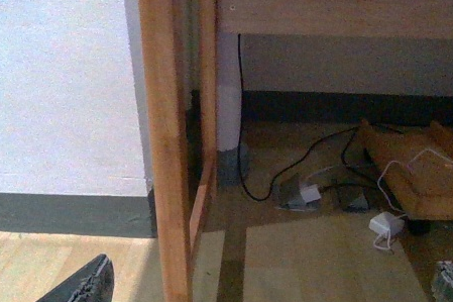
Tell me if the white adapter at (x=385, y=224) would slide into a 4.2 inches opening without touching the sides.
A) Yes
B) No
A)
